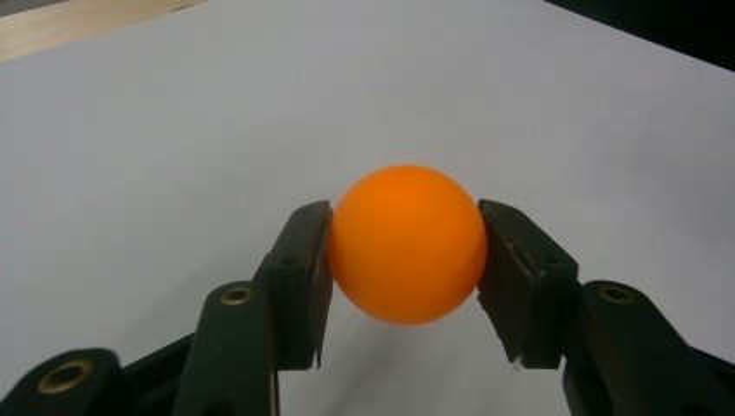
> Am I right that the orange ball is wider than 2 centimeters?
Yes.
